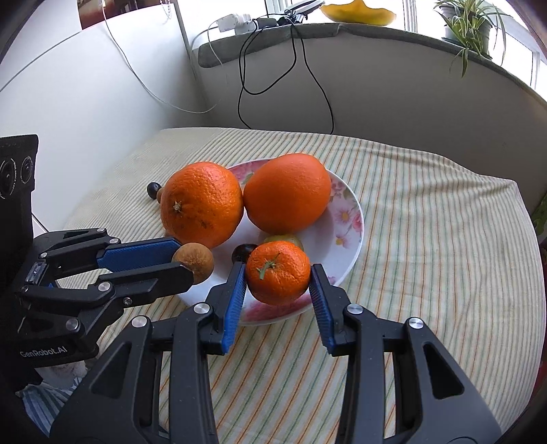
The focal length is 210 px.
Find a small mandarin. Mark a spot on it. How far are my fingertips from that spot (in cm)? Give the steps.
Where the fingertips would meet: at (276, 276), depth ≈ 12.9 cm
Small mandarin: at (278, 271), depth ≈ 11.0 cm
Forward = object depth − fingertip depth = 11.0 − 12.9 = -1.9 cm
Right of the fingertips ≈ 0.1 cm
Down from the fingertips ≈ -0.8 cm
Straight-line distance = √(forward² + right² + down²) = √((-1.9)² + 0.1² + (-0.8)²) = 2.1 cm
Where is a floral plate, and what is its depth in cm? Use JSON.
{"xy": [349, 219], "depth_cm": 17.2}
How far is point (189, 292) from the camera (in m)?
0.144
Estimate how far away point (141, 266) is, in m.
0.117
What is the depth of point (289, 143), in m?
0.308
